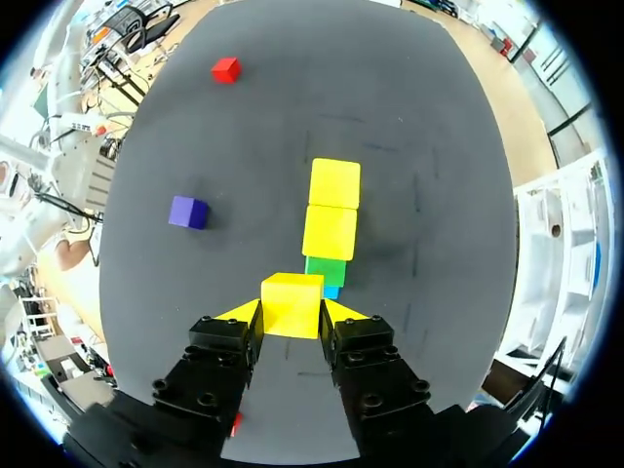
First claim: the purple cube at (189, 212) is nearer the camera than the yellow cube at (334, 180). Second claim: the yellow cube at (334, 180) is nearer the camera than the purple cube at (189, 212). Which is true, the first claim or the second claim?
the second claim

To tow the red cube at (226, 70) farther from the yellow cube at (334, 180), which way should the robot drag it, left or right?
left

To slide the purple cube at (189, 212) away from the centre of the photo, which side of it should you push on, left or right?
right

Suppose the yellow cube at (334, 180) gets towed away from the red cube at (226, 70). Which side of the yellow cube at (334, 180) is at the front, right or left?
right

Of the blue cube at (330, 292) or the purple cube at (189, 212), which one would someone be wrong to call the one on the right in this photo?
the purple cube

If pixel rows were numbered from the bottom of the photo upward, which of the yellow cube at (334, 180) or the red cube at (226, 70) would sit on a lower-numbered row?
the yellow cube

